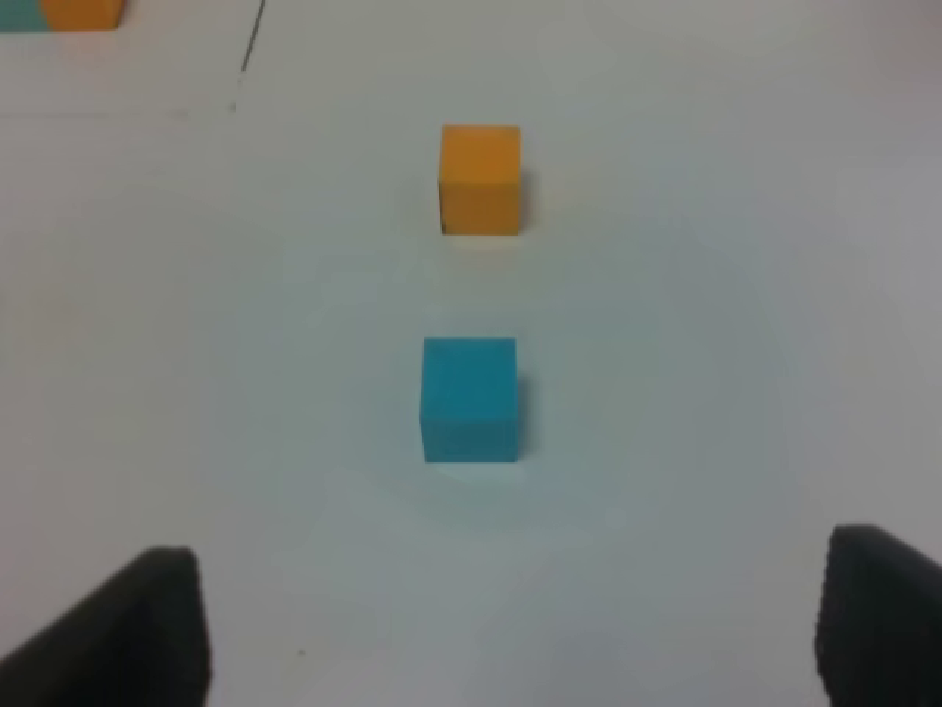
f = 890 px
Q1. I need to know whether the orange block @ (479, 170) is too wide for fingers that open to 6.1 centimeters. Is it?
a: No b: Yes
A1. a: No

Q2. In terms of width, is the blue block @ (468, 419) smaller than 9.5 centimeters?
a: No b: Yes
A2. b: Yes

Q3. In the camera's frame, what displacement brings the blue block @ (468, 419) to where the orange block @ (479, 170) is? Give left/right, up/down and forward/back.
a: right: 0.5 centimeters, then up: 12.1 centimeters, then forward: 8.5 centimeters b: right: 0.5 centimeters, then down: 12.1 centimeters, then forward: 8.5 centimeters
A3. a: right: 0.5 centimeters, then up: 12.1 centimeters, then forward: 8.5 centimeters

